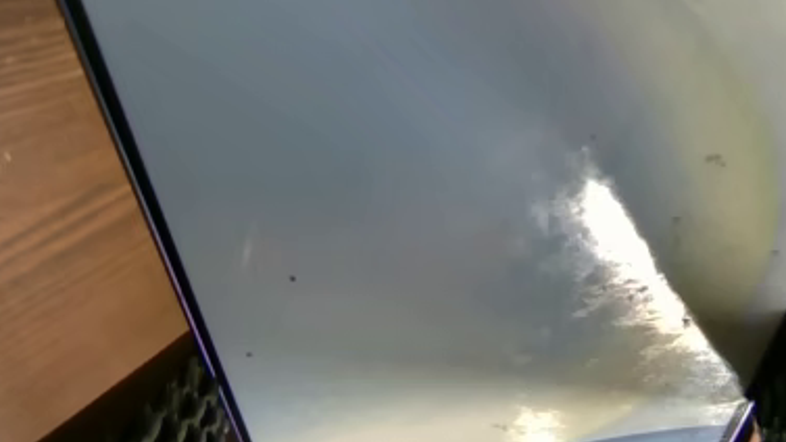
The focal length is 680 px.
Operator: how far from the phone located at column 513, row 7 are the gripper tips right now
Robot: My estimate: 5.6cm.
